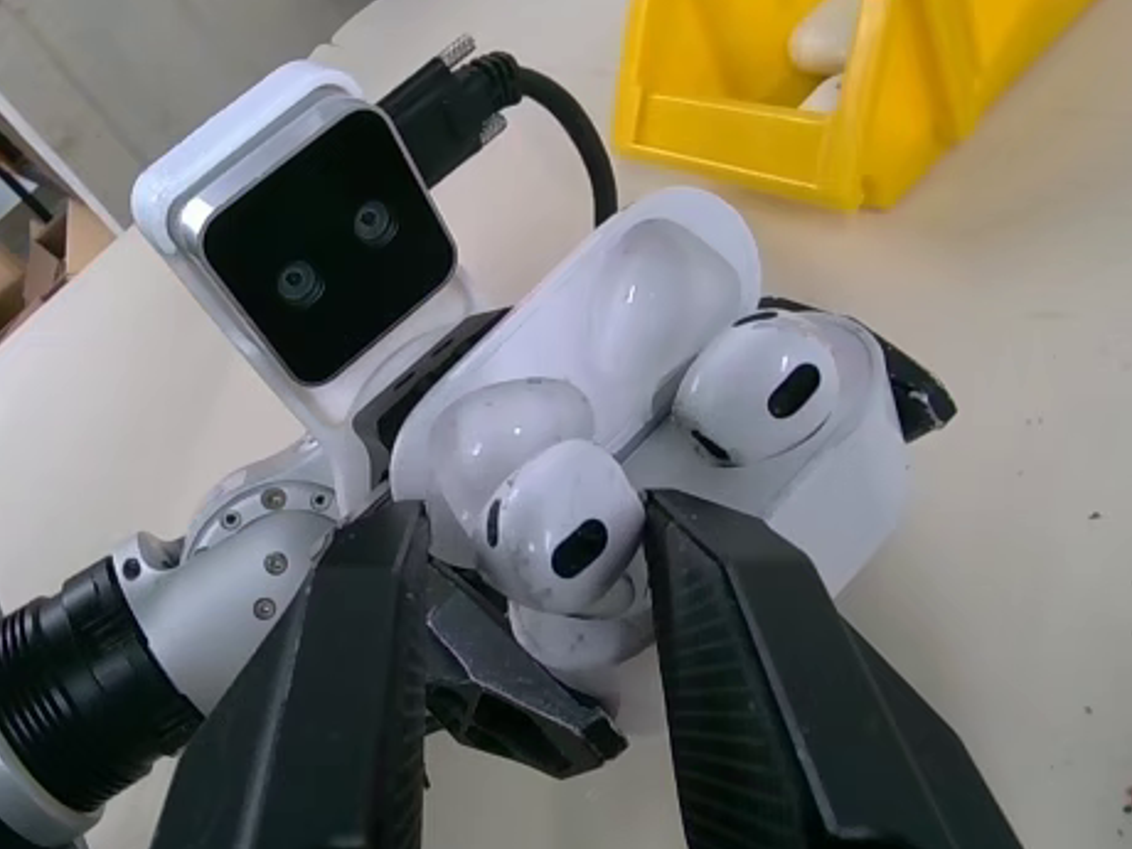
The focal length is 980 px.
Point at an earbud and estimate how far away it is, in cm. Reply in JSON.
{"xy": [761, 390], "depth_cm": 10.6}
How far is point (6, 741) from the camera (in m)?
0.226
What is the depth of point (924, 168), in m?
0.320
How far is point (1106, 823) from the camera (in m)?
0.184
